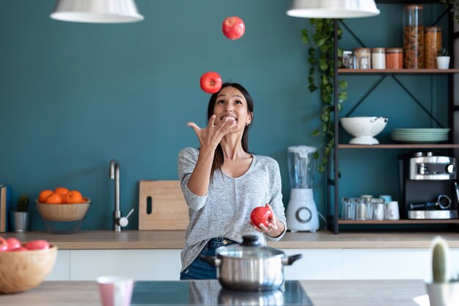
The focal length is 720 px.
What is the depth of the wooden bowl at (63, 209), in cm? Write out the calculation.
Edge pixels: (35, 206), (90, 204)
True size ≈ 30.7 cm
Size in the image = sqrt((90 - 35)^2 + (206 - 204)^2) = 55 px
Depth = focal length * true size / size in the image = 720 * 30.7 / 55 = 401.9 cm
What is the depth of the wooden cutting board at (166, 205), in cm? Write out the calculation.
Edge pixels: (138, 208), (188, 208)
True size ≈ 29.5 cm
Size in the image = 188 - 138 = 50 px
Depth = focal length * true size / size in the image = 720 * 29.5 / 50 = 424.8 cm
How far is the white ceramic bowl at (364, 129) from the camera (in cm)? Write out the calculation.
Edge pixels: (339, 121), (388, 121)
True size ≈ 27.6 cm
Size in the image = 388 - 339 = 49 px
Depth = focal length * true size / size in the image = 720 * 27.6 / 49 = 405.6 cm
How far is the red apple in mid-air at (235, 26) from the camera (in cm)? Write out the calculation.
Edge pixels: (233, 15), (233, 40)
True size ≈ 10.2 cm
Size in the image = 40 - 15 = 25 px
Depth = focal length * true size / size in the image = 720 * 10.2 / 25 = 293.8 cm
